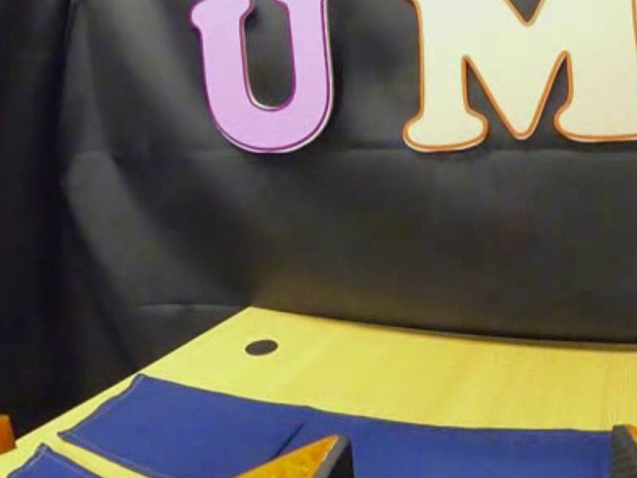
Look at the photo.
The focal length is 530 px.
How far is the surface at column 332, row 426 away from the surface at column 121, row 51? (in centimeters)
77 cm

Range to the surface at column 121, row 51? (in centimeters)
84 cm

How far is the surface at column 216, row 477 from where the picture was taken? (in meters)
0.49 m

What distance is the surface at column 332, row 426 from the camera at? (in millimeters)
545 mm

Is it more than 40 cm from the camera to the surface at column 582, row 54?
yep

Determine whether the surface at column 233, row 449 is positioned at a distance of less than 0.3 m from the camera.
nope

